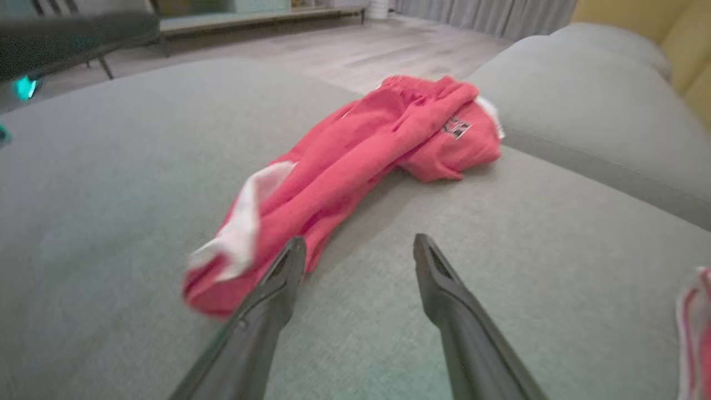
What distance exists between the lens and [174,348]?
14.8cm

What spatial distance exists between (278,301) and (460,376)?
0.169 ft

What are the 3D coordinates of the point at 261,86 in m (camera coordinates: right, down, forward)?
(-0.140, -0.202, 0.403)

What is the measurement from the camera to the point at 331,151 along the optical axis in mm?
219

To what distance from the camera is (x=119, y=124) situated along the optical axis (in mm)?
304

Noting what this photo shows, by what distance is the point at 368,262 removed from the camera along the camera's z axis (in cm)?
18.5

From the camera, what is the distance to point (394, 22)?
292.0cm

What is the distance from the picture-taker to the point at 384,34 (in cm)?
246.0

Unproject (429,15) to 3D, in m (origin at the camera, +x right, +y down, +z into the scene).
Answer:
(0.867, -2.477, 3.191)

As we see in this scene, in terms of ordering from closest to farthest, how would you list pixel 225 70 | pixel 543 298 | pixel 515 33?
pixel 543 298 < pixel 225 70 < pixel 515 33

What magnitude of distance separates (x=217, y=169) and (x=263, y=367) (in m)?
0.226

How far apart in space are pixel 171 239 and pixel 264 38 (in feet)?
7.865

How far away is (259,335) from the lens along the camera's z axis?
0.225ft

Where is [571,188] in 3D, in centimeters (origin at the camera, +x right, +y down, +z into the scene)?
(22.4, -3.6, 27.9)

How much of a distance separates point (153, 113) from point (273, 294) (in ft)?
1.190

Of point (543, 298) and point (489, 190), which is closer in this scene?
point (543, 298)

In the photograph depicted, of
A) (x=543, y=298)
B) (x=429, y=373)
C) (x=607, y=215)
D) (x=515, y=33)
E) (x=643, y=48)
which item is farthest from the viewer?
(x=515, y=33)

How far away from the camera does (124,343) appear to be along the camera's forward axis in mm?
149

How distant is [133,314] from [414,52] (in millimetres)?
2438

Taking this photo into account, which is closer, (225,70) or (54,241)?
(54,241)

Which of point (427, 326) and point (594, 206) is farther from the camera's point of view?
point (594, 206)

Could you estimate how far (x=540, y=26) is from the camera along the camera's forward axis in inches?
104.83

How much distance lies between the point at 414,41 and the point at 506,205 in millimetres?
2631
